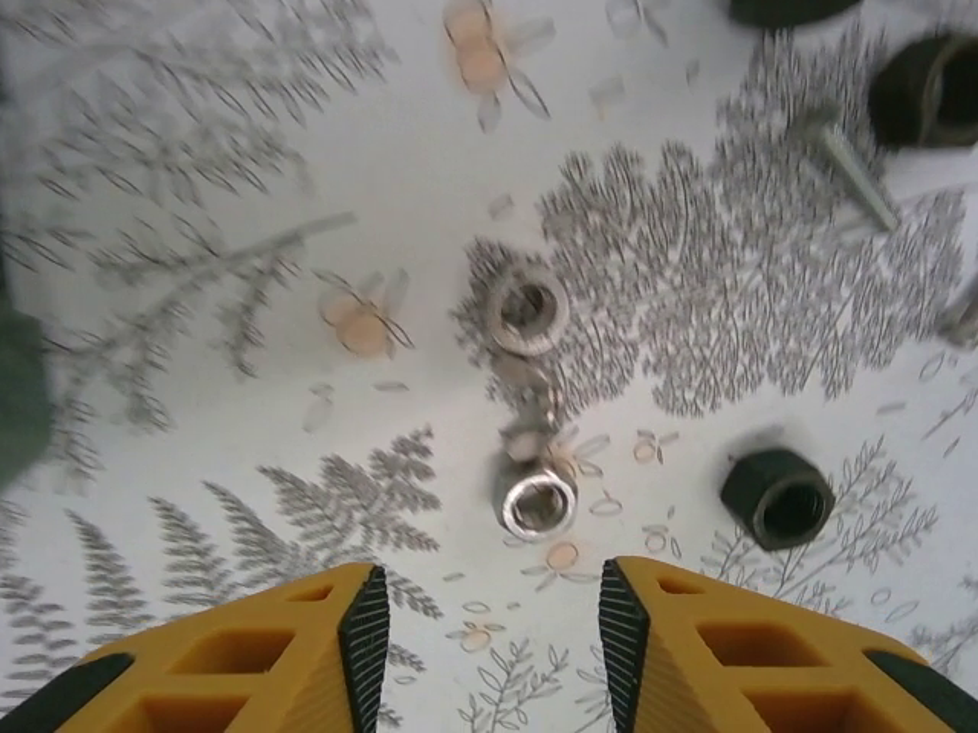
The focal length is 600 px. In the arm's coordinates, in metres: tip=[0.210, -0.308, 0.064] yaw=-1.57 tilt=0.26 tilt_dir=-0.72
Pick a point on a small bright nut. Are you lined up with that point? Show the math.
Small bright nut: at (534, 501)
Where the gripper would land: (453, 455)
Error right in the picture ≈ 0.019 m
Error up in the picture ≈ -0.011 m
Picture right, in the arm's axes = (cos(yaw), sin(yaw)) = (cos(-1.57), sin(-1.57)) = (0.001, -1.000)
Picture up, in the arm's axes = (-sin(yaw), cos(yaw)) = (1.000, 0.001)
Move = error right · picture right + error up · picture up = 0.019 · (0.001, -1.000) + (-0.011) · (1.000, 0.001) = (-0.011, -0.019) m
Target = tip + move = (0.210, -0.308) + (-0.011, -0.019) = (0.199, -0.327) m
Distance to move = √((-0.011)² + (-0.019)²) = 0.022 m
Lined up (within 0.02 m)? 0.022 ≥ 0.02, so no
